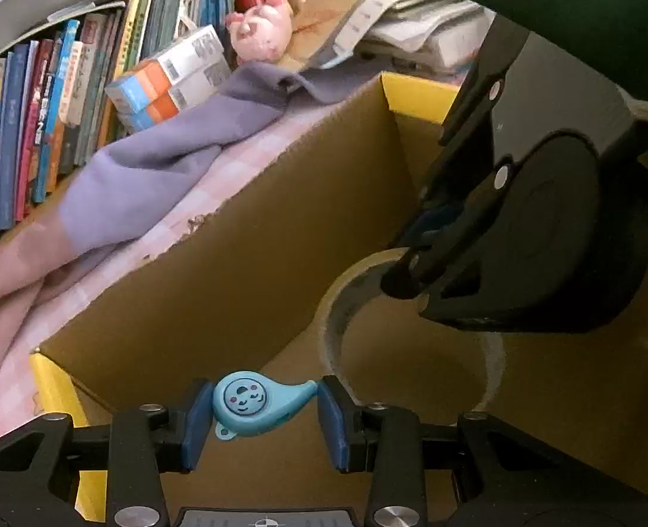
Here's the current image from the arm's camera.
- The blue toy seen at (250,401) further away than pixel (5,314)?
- No.
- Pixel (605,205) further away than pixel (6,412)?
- No.
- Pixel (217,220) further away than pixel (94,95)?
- No.
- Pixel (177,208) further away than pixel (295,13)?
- No.
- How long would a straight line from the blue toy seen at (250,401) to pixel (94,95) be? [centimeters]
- Around 49.9 cm.
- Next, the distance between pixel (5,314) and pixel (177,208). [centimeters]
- Around 21.5 cm.
